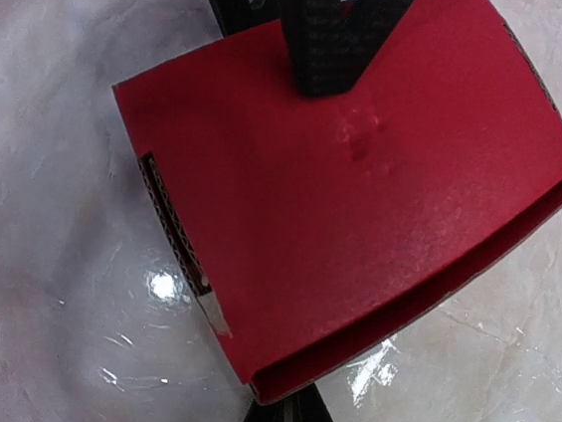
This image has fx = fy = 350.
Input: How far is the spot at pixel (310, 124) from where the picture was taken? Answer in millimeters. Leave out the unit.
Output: 80
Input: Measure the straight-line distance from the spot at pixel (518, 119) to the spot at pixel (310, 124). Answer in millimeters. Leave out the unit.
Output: 64
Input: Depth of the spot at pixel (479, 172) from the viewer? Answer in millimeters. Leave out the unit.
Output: 83
